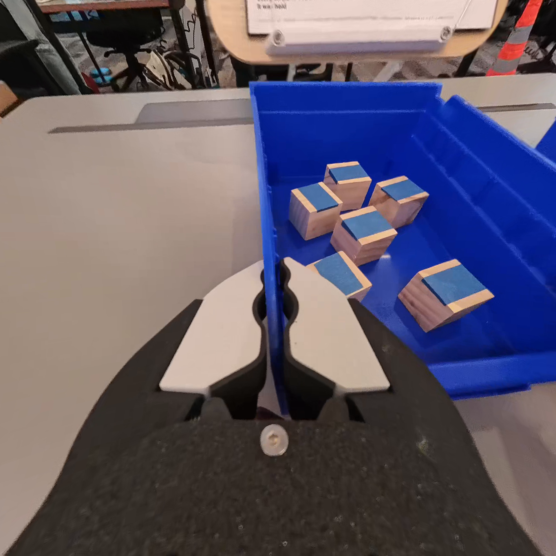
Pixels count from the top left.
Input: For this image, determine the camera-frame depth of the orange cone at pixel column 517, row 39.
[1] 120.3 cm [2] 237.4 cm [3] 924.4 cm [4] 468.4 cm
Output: 1
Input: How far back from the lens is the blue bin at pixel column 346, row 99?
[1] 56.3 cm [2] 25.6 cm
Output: 2
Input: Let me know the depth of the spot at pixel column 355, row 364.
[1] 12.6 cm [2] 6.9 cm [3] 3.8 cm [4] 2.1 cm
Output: 2
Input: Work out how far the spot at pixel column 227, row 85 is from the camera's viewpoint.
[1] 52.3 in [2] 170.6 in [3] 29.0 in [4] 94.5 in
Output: 4
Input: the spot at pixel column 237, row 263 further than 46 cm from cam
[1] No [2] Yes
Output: 1
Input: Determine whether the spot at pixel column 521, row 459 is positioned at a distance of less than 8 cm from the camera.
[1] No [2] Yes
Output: 1
